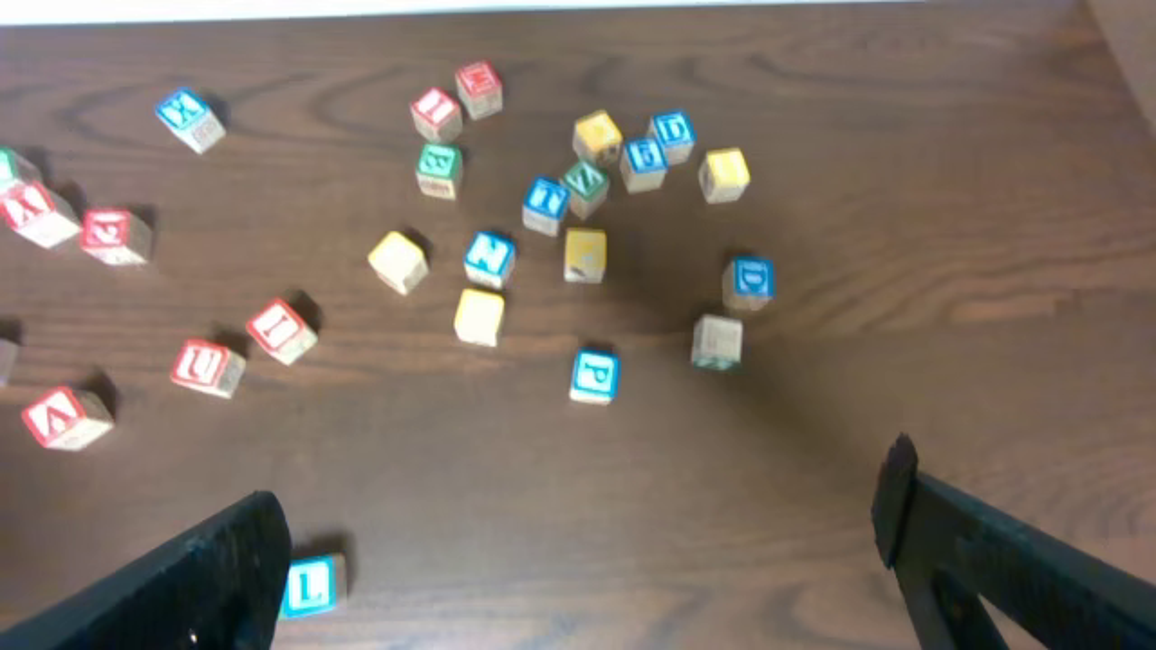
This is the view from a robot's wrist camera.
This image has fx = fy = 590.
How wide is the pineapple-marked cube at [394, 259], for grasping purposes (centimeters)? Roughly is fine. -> 4 centimeters
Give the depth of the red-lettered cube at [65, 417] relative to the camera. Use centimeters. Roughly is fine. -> 38 centimeters
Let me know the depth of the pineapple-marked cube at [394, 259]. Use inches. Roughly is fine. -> 17 inches
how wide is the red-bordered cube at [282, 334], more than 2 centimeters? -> yes
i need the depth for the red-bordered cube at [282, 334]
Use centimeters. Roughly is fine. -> 41 centimeters
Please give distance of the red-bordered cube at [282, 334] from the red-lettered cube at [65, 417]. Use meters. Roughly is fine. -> 0.14 meters
